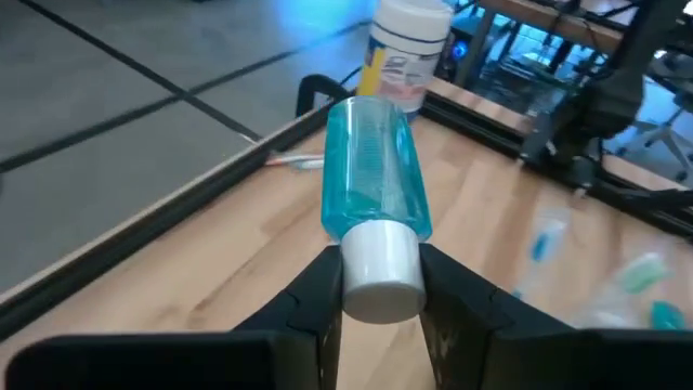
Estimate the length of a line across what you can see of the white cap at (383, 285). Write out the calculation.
Physical span ~ 2.8 cm
Edges: (380, 220), (385, 323)
Apparent span = sqrt((385 - 380)**2 + (323 - 220)**2) = 103 px
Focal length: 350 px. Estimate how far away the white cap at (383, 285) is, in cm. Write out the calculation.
Distance from the camera = focal length * physical span / apparent span = 350 * 2.8 / 103 = 9.5 cm
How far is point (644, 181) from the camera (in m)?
0.654
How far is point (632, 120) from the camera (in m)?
0.509
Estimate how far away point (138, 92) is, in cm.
208.2
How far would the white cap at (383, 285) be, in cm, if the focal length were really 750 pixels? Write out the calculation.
Distance from the camera = focal length * physical span / apparent span = 750 * 2.8 / 103 = 20.4 cm
